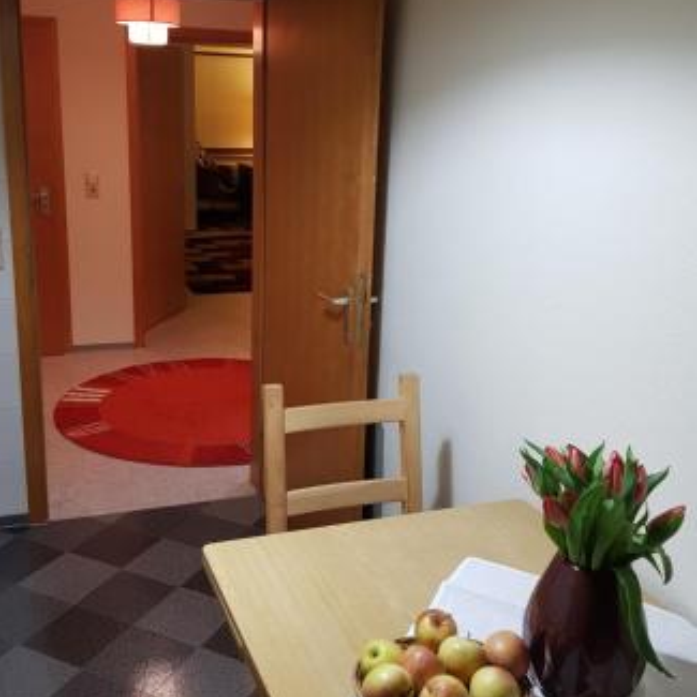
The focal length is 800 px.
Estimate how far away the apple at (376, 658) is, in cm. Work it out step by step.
Endpoints: (357, 669), (400, 647)
Physical span ≈ 6.2 cm
Span in pixels = √((400 - 357)² + (669 - 647)²) = 48 px
Distance from the camera = focal length · physical span / span in pixels = 800 · 6.2 / 48 = 103.3 cm
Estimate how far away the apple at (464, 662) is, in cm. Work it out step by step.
Endpoints: (440, 642), (481, 667)
Physical span ≈ 6.0 cm
Span in pixels = √((481 - 440)² + (667 - 642)²) = 48 px
Distance from the camera = focal length · physical span / span in pixels = 800 · 6.0 / 48 = 100.0 cm
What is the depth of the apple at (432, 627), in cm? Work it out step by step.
Endpoints: (417, 642), (451, 614)
Physical span ≈ 5.9 cm
Span in pixels = √((451 - 417)² + (642 - 614)²) = 44 px
Distance from the camera = focal length · physical span / span in pixels = 800 · 5.9 / 44 = 107.3 cm
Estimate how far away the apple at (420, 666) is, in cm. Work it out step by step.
Endpoints: (406, 645), (425, 683)
Physical span ≈ 5.4 cm
Span in pixels = √((425 - 406)² + (683 - 645)²) = 42 px
Distance from the camera = focal length · physical span / span in pixels = 800 · 5.4 / 42 = 102.9 cm
